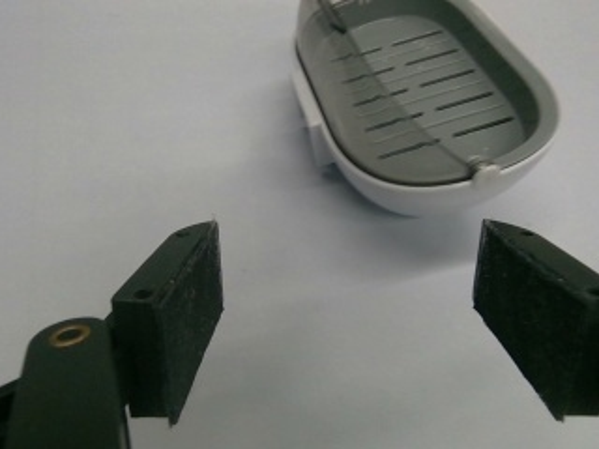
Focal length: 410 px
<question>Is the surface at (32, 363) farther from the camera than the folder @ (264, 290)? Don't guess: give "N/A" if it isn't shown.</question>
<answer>N/A</answer>
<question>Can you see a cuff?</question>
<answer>No</answer>
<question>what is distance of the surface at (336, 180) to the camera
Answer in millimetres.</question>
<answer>Approximately 185mm</answer>
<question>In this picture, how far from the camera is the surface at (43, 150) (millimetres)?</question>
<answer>Approximately 176mm</answer>
